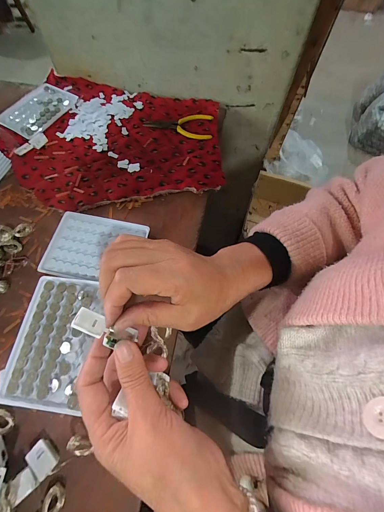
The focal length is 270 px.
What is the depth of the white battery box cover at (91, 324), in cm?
23.0
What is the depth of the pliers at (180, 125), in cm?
46.9
